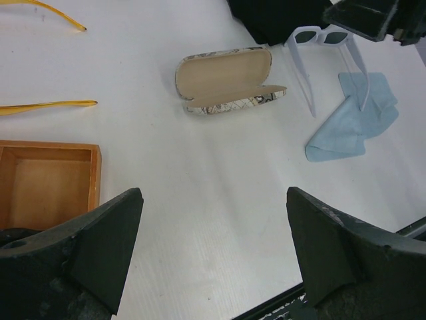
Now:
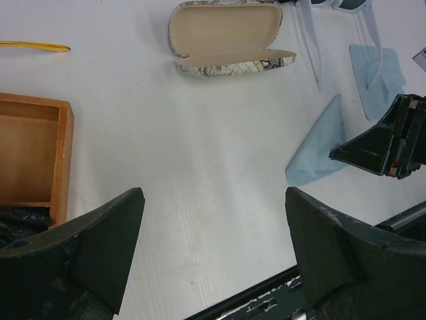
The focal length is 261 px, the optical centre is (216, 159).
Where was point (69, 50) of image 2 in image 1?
[96, 103]
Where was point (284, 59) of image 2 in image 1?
[275, 93]
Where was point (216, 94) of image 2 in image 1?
[220, 128]
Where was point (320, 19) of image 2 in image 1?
[308, 55]
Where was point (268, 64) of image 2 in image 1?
[262, 99]
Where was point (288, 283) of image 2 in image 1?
[301, 298]
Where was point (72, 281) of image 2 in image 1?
on the gripper
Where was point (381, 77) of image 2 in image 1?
[372, 99]
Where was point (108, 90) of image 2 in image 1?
[128, 132]
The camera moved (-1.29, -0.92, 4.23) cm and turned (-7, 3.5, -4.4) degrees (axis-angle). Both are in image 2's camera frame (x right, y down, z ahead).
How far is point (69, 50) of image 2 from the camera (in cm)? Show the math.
In image 1: (96, 103)
Lens distortion: small
Without the rotation = (96, 103) rotated by (7, -3.5, 4.4) degrees = (77, 56)
Parallax in x = 77 − 69 = 8 px, too small to triangulate
Depth ≈ 27.0 cm
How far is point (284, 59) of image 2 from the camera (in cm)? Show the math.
In image 1: (275, 93)
Lens distortion: small
Without the rotation = (275, 93) rotated by (7, -3.5, 4.4) degrees = (267, 63)
Parallax in x = 267 − 284 = -17 px
Pixels from centre = 267 − 216 = 51 px
Depth = (focal length × move right − pixels from centre × move ahead) ÷ parallax = (261 × (-1.29) − 51 × 4.23) ÷ (-17) = (-336.69 − 215.73) ÷ (-17) = -552.42 ÷ (-17) = 32.5 cm
